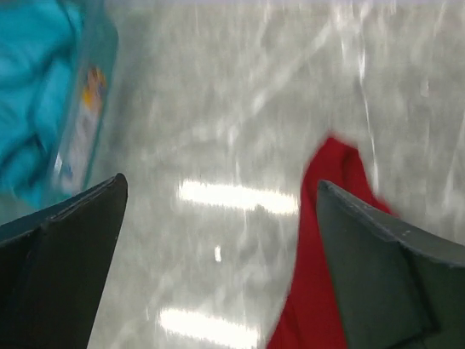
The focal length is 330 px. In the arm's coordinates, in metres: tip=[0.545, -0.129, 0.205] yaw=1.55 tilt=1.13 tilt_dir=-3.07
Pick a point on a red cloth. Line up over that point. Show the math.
Red cloth: at (309, 323)
Going straight down, the gripper lands at: (265, 210)
Offset right in the image ≈ 0.039 m
Offset up in the image ≈ -0.098 m
Image right, in the arm's axes = (cos(yaw), sin(yaw)) = (cos(1.55), sin(1.55)) = (0.021, 1.000)
Image up, in the arm's axes = (-sin(yaw), cos(yaw)) = (-1.000, 0.021)
Move = offset right · image right + offset up · image up = 0.039 · (0.021, 1.000) + (-0.098) · (-1.000, 0.021) = (0.099, 0.037) m
Target = tip + move = (0.545, -0.129) + (0.099, 0.037) = (0.644, -0.092) m
Distance to move = √(0.099² + 0.037²) = 0.106 m
Lined up to begin with (within 0.02 m)? 0.106 ≥ 0.02, so no
